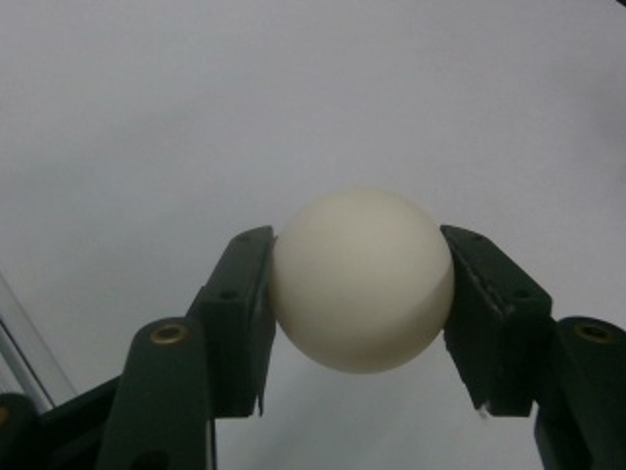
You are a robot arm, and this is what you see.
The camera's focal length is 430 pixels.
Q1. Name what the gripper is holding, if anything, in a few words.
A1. an off-white ball

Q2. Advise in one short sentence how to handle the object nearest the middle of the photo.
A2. Keep a steady grip on both sides of its middle so it doesn't slip out and roll away.

Q3. Is the surface at <409, 304> farther from the camera than the surface at <392, 427>?
A3. no

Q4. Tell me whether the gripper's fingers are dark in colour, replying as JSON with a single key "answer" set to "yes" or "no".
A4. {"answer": "yes"}

Q5. Depth check: which is nearer the camera, the white ball at pixel <360, 279> or the surface at <341, 404>?
A5. the white ball at pixel <360, 279>

